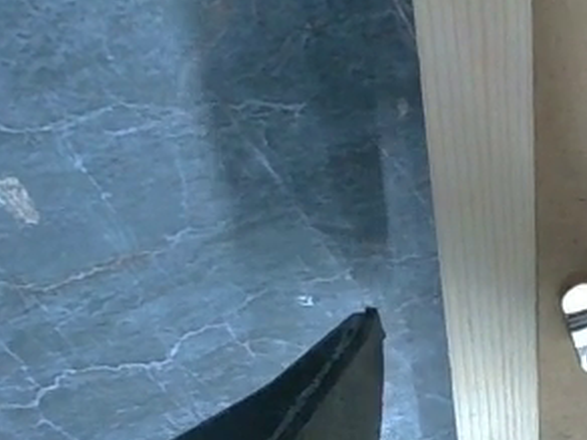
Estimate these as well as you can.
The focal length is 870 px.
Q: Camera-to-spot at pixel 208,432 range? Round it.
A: Approximately 10 cm.
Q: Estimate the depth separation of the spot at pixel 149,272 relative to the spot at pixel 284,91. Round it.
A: Around 2 cm deeper.
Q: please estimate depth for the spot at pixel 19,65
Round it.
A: 14 cm from the camera.
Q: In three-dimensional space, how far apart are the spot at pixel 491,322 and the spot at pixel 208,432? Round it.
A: Looks like 6 cm.
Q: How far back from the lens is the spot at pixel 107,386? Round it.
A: 18 cm, roughly.
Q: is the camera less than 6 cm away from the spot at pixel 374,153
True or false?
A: False.
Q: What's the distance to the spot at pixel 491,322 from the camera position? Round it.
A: About 14 cm from the camera.
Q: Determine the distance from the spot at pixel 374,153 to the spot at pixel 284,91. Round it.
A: Somewhere around 2 cm.
